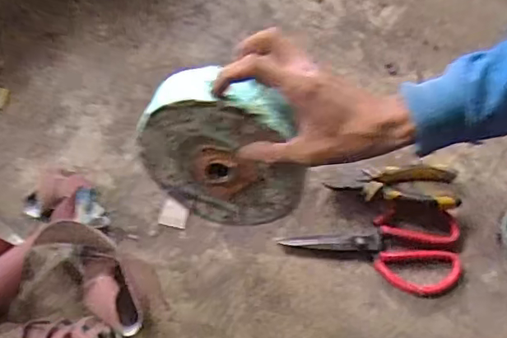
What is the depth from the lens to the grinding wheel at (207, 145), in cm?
48.3
